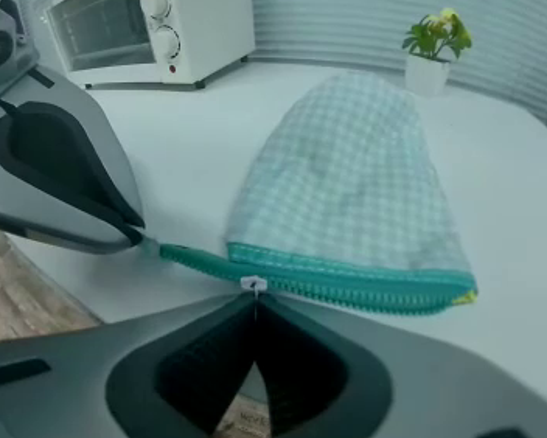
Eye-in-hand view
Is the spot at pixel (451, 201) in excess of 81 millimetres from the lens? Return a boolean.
True

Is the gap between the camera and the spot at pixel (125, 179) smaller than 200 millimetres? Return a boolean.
True

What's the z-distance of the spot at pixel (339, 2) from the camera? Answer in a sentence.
The spot at pixel (339, 2) lies at roughly 370 millimetres from the camera.

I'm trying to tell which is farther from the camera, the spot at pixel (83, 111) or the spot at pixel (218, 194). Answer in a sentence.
In terms of distance to the camera, between the spot at pixel (83, 111) and the spot at pixel (218, 194) the larger belongs to the spot at pixel (218, 194).

